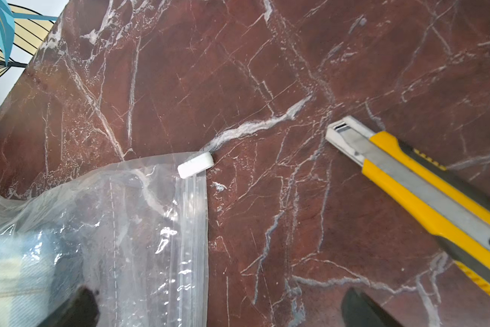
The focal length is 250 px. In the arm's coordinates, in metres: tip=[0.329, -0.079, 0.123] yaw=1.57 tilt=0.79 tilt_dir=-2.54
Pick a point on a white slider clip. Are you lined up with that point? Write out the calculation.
White slider clip: pixel (195, 166)
Going straight down, the gripper lands at: (292, 252)
Error right in the image ≈ -0.080 m
Error up in the image ≈ 0.064 m
Image right, in the arm's axes = (cos(yaw), sin(yaw)) = (cos(1.57), sin(1.57)) = (0.001, 1.000)
Image up, in the arm's axes = (-sin(yaw), cos(yaw)) = (-1.000, 0.001)
Move = error right × image right + error up × image up = -0.080 × (0.001, 1.000) + 0.064 × (-1.000, 0.001) = (-0.064, -0.080) m
Target = tip + move = (0.329, -0.079) + (-0.064, -0.080) = (0.265, -0.159) m
Distance to move = √((-0.064)² + (-0.080)²) = 0.102 m
Lined up (within 0.02 m)? 0.102 ≥ 0.02, so no
